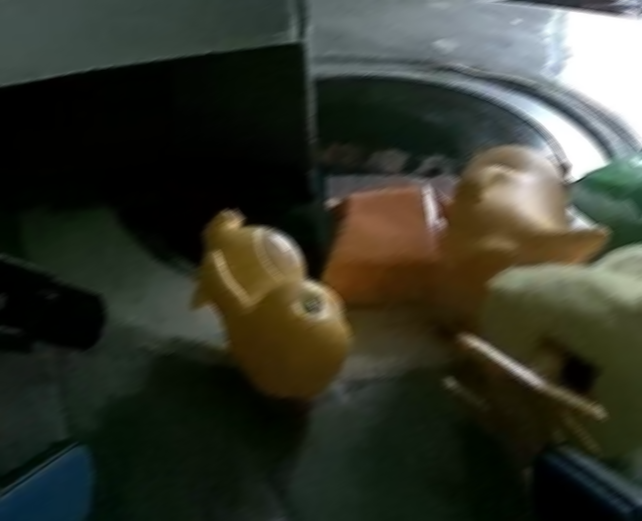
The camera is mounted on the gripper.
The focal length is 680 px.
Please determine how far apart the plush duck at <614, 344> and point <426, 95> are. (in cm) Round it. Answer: 29 cm.
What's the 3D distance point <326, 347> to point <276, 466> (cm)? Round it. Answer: 4 cm.
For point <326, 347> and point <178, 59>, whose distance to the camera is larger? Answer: Point <178, 59>.
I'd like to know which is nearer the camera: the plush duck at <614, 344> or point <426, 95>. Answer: The plush duck at <614, 344>.
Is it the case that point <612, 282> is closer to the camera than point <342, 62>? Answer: Yes.
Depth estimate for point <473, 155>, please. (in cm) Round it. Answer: 35 cm.
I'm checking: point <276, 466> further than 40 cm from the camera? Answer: No.
